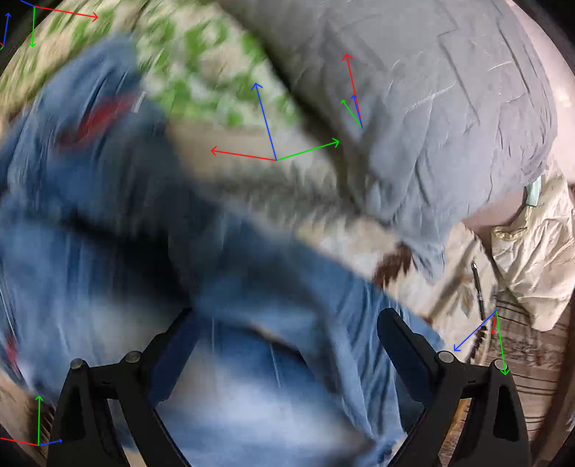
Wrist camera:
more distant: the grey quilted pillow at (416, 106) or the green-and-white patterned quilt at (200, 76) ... The green-and-white patterned quilt
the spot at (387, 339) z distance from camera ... 9.2 centimetres
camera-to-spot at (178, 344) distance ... 7.9 centimetres
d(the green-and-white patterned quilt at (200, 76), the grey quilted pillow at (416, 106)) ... 19.1 centimetres
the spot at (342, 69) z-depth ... 13.3 centimetres
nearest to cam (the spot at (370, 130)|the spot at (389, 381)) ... The spot at (370, 130)
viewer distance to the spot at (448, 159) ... 14.1 centimetres
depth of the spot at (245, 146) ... 18.7 centimetres
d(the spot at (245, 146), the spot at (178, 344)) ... 16.6 centimetres
